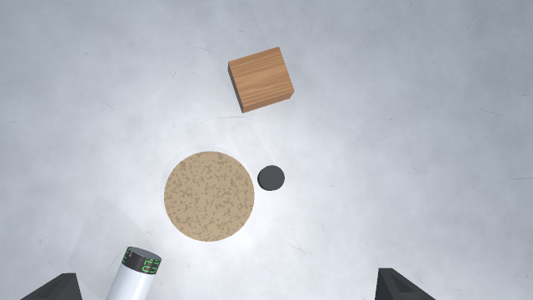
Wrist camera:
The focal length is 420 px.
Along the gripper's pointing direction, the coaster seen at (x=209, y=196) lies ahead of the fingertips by 26.8 cm.
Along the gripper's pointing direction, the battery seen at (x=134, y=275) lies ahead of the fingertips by 20.3 cm.
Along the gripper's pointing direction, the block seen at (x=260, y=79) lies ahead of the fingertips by 30.4 cm.
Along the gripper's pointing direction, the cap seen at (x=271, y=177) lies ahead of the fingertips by 26.2 cm.
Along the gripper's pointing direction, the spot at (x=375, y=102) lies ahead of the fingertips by 33.4 cm.
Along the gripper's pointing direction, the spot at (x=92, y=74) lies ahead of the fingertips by 32.3 cm.
